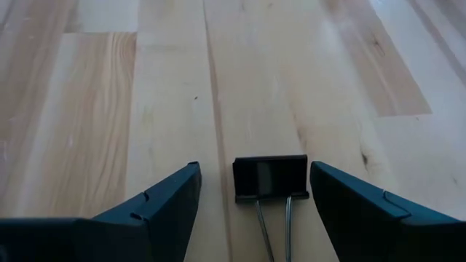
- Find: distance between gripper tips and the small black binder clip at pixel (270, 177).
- 1.1cm
